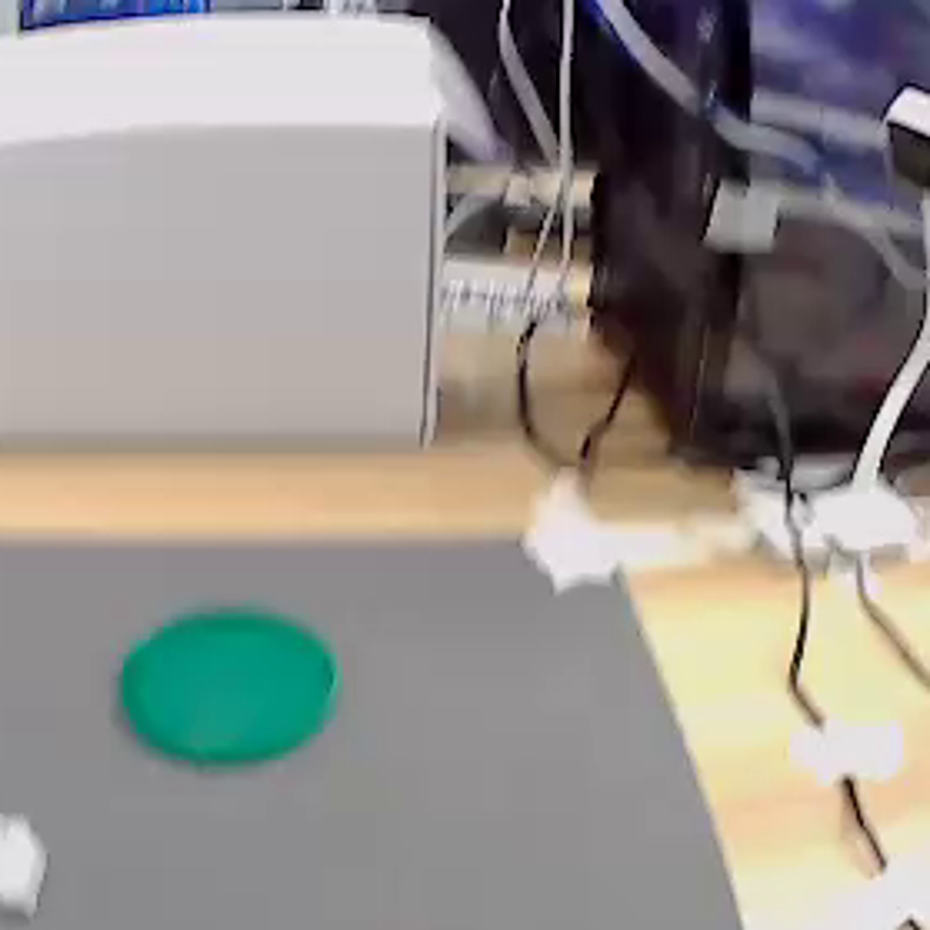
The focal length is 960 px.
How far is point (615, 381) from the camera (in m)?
0.606
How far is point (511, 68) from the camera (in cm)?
55.6
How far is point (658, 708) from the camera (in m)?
0.344
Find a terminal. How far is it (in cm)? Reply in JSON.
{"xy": [15, 865], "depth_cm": 25.8}
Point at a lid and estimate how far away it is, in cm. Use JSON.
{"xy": [228, 685], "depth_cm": 35.9}
